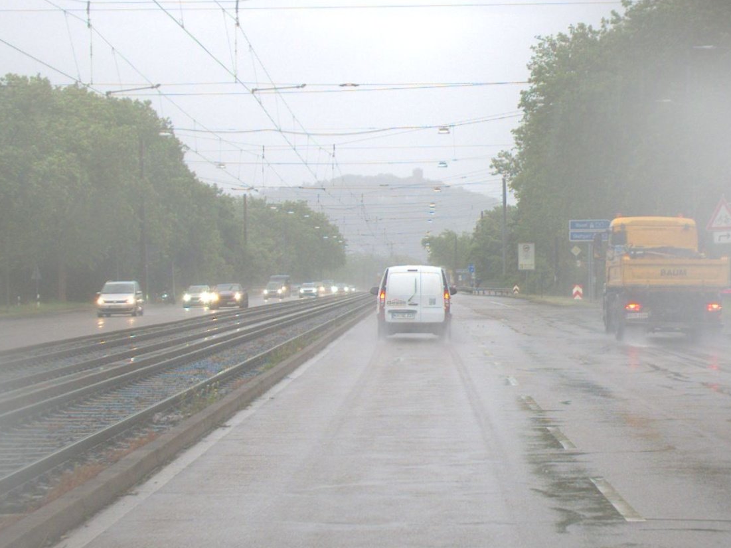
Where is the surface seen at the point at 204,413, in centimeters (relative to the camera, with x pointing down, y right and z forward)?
(143, -166, 2351)

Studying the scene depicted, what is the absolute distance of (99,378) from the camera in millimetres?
34521

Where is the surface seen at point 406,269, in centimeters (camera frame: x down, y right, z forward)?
(-11, 93, 5253)

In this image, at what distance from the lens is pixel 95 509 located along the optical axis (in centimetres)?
1384

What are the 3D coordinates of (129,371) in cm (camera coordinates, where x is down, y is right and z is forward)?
(162, -393, 3808)

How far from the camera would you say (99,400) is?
30164mm

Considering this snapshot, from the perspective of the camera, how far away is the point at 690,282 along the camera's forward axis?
52.0 meters

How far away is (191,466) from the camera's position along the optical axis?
18201 mm

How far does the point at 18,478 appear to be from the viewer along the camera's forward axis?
64.7ft

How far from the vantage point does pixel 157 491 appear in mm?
16107

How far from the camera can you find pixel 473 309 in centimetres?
5282

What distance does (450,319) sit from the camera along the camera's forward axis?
172ft
